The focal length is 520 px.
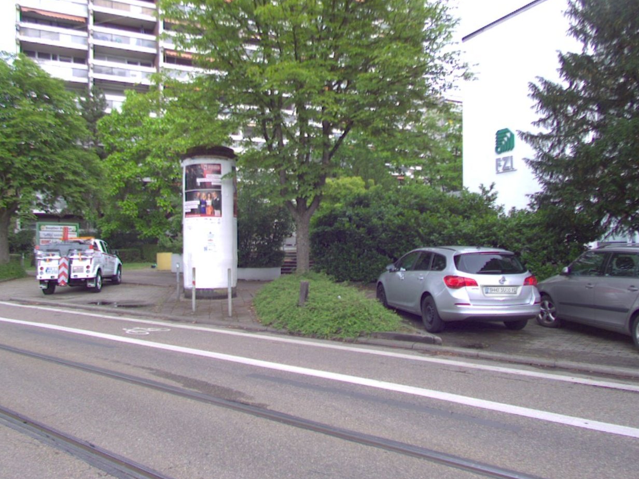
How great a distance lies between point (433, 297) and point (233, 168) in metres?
7.75

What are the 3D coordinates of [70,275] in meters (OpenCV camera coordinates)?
(-8.17, 1.13, 16.53)

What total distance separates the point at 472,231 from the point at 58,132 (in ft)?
62.5

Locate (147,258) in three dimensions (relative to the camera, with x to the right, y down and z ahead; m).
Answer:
(-12.25, 1.31, 36.14)

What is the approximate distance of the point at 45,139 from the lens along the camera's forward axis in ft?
71.5

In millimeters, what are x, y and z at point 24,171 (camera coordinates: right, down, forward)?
(-12826, -2862, 21761)

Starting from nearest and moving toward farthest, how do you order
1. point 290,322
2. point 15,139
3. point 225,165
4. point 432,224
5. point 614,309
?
point 614,309 < point 290,322 < point 225,165 < point 432,224 < point 15,139

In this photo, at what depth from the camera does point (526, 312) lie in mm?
8446

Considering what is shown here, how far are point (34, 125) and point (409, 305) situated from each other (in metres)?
19.3

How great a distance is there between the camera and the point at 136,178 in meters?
34.0

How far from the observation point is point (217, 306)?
43.5ft

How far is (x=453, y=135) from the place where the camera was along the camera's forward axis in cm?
4676

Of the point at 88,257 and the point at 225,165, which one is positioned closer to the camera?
the point at 225,165

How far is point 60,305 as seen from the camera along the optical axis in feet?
47.2

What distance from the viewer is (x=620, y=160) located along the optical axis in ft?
39.4

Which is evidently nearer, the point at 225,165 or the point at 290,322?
the point at 290,322

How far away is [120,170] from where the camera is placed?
3365 cm

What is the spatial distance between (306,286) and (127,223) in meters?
27.5

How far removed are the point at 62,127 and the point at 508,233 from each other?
70.3ft

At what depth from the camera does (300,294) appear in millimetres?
11232

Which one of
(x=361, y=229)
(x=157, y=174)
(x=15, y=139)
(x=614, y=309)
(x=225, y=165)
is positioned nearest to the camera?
(x=614, y=309)

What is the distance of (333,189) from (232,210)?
127 inches
